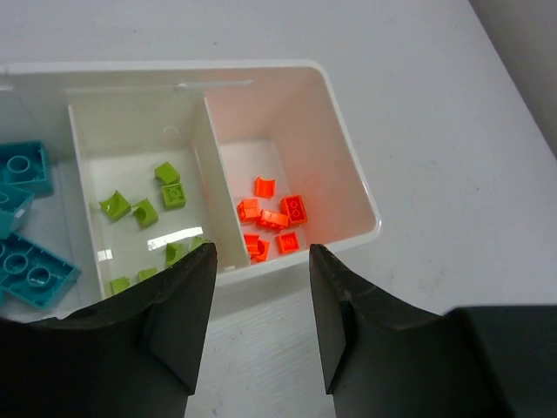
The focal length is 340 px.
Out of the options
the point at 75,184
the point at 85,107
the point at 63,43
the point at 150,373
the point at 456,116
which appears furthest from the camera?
the point at 456,116

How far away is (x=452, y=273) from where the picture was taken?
35.8 centimetres

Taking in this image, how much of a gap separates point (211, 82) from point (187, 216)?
0.107m

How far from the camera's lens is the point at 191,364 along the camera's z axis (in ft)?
0.355

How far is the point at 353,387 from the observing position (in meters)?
0.073

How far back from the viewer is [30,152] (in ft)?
0.780

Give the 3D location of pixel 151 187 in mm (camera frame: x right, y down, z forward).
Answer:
(-105, -21, 276)

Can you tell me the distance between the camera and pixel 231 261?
0.257 metres

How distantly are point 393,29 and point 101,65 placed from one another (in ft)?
1.288

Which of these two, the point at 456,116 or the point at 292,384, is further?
the point at 456,116

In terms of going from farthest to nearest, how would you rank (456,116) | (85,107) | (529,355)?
1. (456,116)
2. (85,107)
3. (529,355)

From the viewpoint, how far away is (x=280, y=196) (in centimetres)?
31.5

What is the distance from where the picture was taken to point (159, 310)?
8.0 cm

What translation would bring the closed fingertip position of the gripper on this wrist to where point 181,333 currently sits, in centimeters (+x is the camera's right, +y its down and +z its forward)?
(-2.2, 1.8, -5.3)

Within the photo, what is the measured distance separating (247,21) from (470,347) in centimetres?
40.8

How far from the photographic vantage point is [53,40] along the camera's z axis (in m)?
0.292

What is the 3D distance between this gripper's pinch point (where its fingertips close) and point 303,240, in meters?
0.161

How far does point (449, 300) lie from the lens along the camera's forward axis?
346mm

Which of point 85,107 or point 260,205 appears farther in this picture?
point 260,205

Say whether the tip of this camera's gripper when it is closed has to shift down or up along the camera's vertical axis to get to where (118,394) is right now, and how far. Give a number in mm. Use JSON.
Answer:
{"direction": "down", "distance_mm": 18}

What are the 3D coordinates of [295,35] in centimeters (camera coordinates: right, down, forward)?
(1.7, -20.4, 38.7)

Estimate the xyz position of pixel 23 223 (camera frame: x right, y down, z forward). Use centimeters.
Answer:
(-18.2, 0.7, 23.8)

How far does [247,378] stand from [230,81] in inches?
8.74

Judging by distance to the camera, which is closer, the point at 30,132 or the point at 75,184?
the point at 30,132

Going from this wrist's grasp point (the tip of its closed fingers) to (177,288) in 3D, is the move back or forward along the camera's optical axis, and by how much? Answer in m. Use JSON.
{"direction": "back", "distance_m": 0.055}

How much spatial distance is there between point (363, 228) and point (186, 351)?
165 mm

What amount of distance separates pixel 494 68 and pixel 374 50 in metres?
0.216
